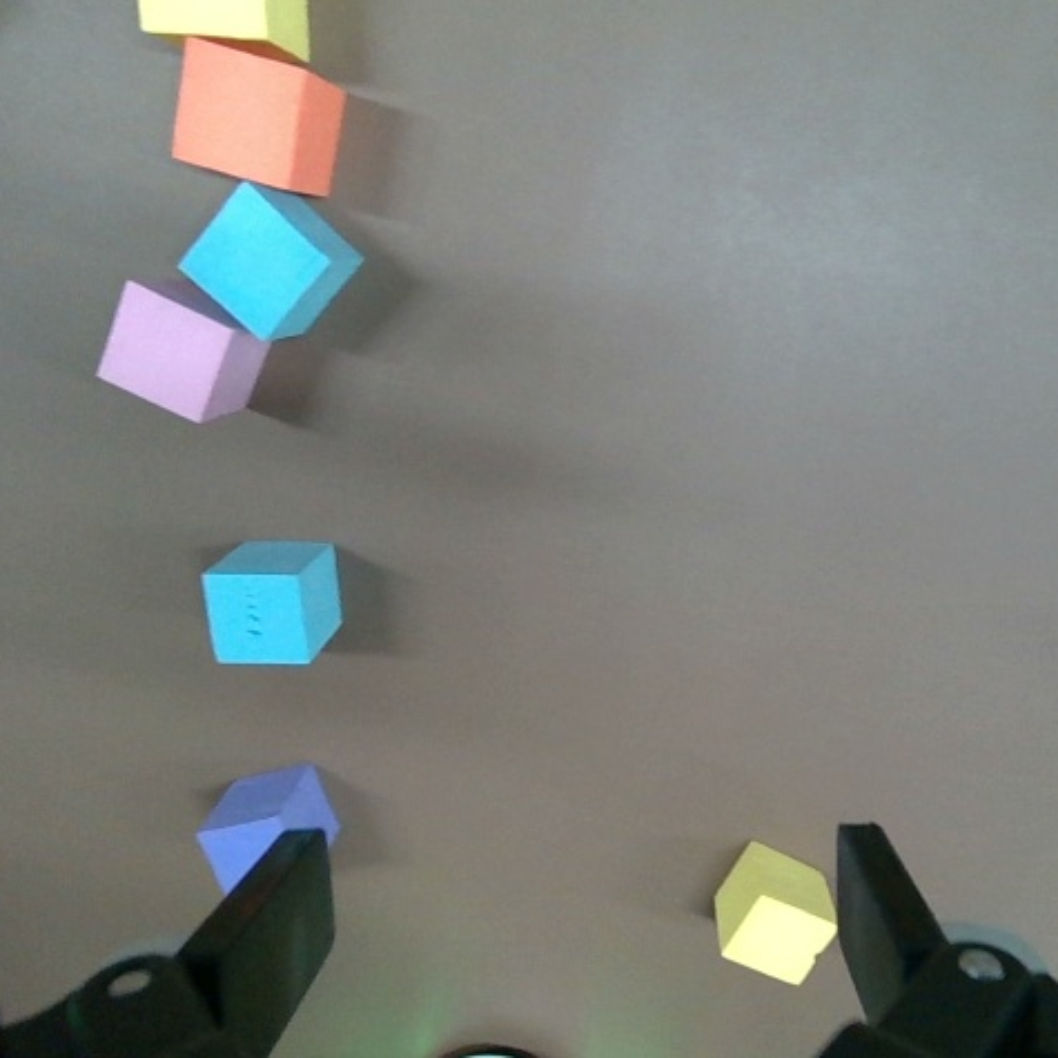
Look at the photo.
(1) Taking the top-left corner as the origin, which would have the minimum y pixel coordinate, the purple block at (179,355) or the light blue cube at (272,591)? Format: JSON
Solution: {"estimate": "the purple block"}
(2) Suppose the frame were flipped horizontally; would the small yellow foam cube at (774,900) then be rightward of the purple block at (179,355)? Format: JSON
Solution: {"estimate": "no"}
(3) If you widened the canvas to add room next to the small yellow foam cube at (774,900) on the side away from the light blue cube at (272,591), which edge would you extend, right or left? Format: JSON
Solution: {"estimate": "right"}
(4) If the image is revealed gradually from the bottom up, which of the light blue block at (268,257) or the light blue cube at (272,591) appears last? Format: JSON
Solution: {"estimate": "the light blue block"}
